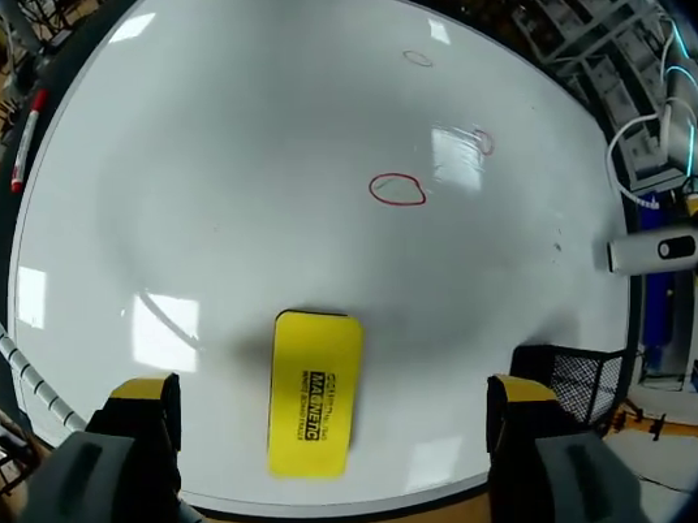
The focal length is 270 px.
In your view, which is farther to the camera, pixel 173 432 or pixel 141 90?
pixel 141 90

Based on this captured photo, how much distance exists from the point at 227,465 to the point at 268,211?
18.5cm

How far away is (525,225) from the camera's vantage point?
9.05 inches

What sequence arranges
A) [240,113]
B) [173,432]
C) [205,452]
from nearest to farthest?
[173,432] < [205,452] < [240,113]

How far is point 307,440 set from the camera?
136 mm

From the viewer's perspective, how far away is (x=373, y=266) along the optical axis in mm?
185

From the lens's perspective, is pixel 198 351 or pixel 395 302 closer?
pixel 198 351

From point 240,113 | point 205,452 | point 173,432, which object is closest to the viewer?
point 173,432

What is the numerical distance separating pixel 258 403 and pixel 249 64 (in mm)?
267

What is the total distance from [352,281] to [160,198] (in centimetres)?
14.6

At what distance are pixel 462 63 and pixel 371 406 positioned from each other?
14.47 inches

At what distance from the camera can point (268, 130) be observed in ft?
0.585

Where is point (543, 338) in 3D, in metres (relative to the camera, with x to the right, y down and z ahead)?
(0.202, 0.079, 0.223)

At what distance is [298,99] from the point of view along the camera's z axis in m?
0.187

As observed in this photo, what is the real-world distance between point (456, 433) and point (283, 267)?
19.7 cm

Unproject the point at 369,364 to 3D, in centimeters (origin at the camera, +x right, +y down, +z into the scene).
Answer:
(1.4, 7.0, 17.6)

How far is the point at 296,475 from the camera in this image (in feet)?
0.426

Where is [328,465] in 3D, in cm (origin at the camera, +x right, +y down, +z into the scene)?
(-1.1, 12.6, 13.6)

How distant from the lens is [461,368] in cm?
19.4

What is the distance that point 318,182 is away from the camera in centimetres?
18.3

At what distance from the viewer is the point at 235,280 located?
162 mm

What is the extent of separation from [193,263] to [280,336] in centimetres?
7.5

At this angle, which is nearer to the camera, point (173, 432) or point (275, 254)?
point (173, 432)
